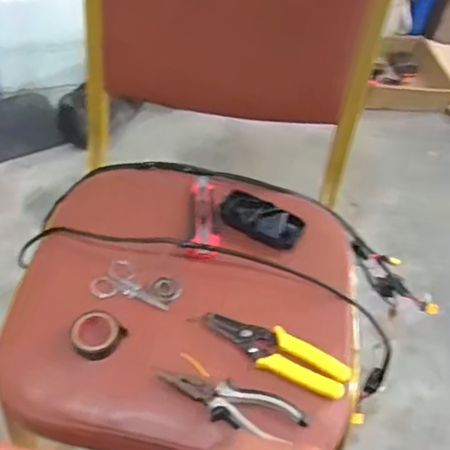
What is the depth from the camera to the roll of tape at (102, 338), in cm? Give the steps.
Edge pixels: (77, 353), (114, 317)
True size parallel to the image plane: about 5.4 cm
Size in the image = sqrt((114 - 77)^2 + (353 - 317)^2) = 52 px
Focal length: about 530 px
Depth = focal length * true size / size in the image = 530 * 5.4 / 52 = 55.0 cm
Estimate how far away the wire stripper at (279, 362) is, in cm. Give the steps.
Edge pixels: (204, 317), (349, 382)
True size parallel to the image plane: about 16.9 cm
Size in the image = sqrt((349 - 204)^2 + (382 - 317)^2) = 159 px
Depth = focal length * true size / size in the image = 530 * 16.9 / 159 = 56.3 cm
